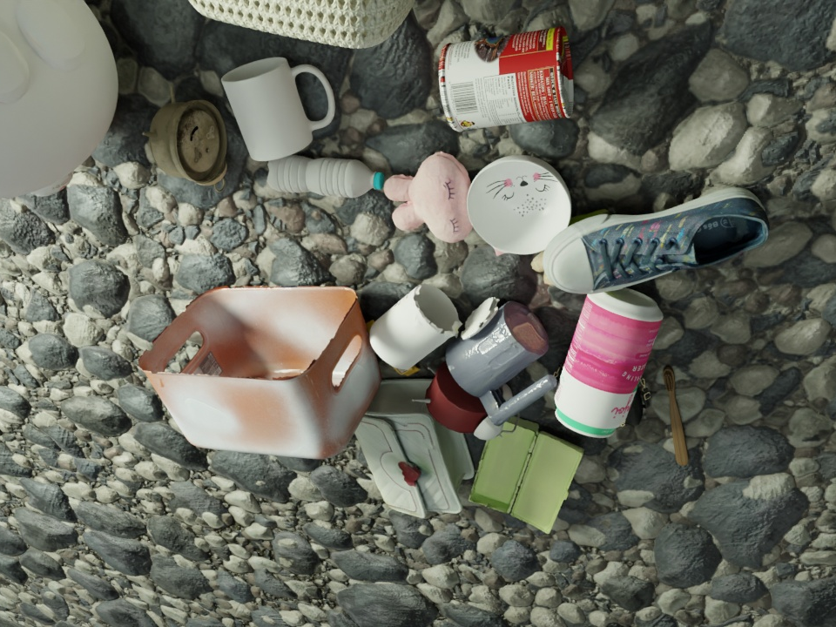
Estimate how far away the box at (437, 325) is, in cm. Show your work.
Edge pixels: (382, 361), (496, 297)
Real size ≈ 16.3 cm
Size in the image = √((496 - 382)² + (361 - 297)²) = 131 px
Focal length ≈ 800 px
Depth = focal length · real size / size in the image = 800 · 16.3 / 131 = 99.5 cm
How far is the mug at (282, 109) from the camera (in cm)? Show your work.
Edge pixels: (260, 59), (297, 152)
Real size ≈ 11.1 cm
Size in the image = √((297 - 260)² + (152 - 59)²) = 100 px
Depth = focal length · real size / size in the image = 800 · 11.1 / 100 = 88.8 cm
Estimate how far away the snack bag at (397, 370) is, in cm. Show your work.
Edge pixels: (366, 321), (416, 373)
Real size ≈ 9.7 cm
Size in the image = √((416 - 366)² + (373 - 321)²) = 72 px
Depth = focal length · real size / size in the image = 800 · 9.7 / 72 = 107.8 cm
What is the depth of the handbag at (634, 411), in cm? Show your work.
Edge pixels: (559, 368), (639, 424)
Real size ≈ 12.4 cm
Size in the image = √((639 - 559)² + (424 - 368)²) = 98 px
Depth = focal length · real size / size in the image = 800 · 12.4 / 98 = 101.2 cm
